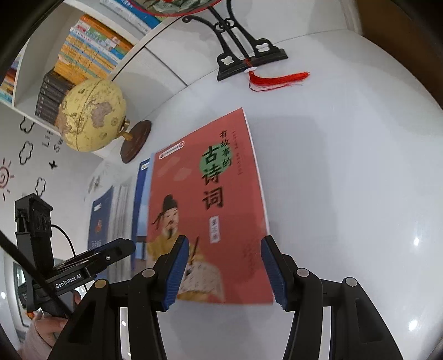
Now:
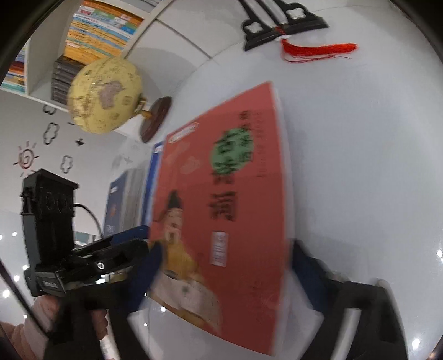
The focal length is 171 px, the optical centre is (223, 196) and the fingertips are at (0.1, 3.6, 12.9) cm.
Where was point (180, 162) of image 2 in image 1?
[172, 173]
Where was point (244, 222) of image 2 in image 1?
[231, 206]
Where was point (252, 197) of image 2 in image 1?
[235, 190]
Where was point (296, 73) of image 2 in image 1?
[261, 100]
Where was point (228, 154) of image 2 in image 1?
[214, 162]
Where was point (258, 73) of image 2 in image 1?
[230, 100]
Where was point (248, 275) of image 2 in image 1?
[240, 242]
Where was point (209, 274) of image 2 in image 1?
[208, 251]
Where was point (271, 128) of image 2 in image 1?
[245, 142]
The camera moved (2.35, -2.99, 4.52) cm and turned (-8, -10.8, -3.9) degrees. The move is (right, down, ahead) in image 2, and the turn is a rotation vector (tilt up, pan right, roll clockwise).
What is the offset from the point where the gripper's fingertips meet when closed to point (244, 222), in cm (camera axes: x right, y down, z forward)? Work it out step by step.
In image 1: (231, 206)
Lens distortion: small
With the camera's turn undone = (231, 206) rotated by (8, 10.8, 3.9) degrees = (264, 184)
Disparity in y = 184 - 222 = -38 px
Pixels from centre = 184 - 196 = -12 px
Depth = (focal length * move down - pixels from centre * move ahead) / disparity = (171 * (-2.99) - (-12) * 4.52) / (-38) = (-511.29 - (-54.24)) / (-38) = -457.05 / (-38) = 12.0 cm
Right of the camera = (x - centre x) * depth / focal length = (244 - 223) * 12.0 / 171 = 1.5 cm
Down from the camera = (y - centre y) * depth / focal length = (222 - 196) * 12.0 / 171 = 1.8 cm
From the fingertips = (right, down, depth) - fingertips = (1.5, 1.8, 12.0) - (0.1, 3.6, 12.9) = (1.4, -1.8, -0.9) cm
Between the fingers? no
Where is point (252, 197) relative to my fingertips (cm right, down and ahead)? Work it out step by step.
In image 1: (235, 190)
Lens distortion: small
With the camera's turn undone = (235, 190) rotated by (8, 10.8, 3.9) degrees = (270, 167)
Disparity in y = 167 - 197 = -30 px
Pixels from centre = 167 - 196 = -29 px
Depth = (focal length * move down - pixels from centre * move ahead) / disparity = (171 * (-2.99) - (-29) * 4.52) / (-30) = (-511.29 - (-131.08)) / (-30) = -380.21 / (-30) = 12.7 cm
Right of the camera = (x - centre x) * depth / focal length = (252 - 223) * 12.7 / 171 = 2.2 cm
Down from the camera = (y - centre y) * depth / focal length = (197 - 196) * 12.7 / 171 = 0.1 cm
From the fingertips = (right, down, depth) - fingertips = (2.2, 0.1, 12.7) - (0.1, 3.6, 12.9) = (2.1, -3.5, -0.2) cm
Between the fingers? no
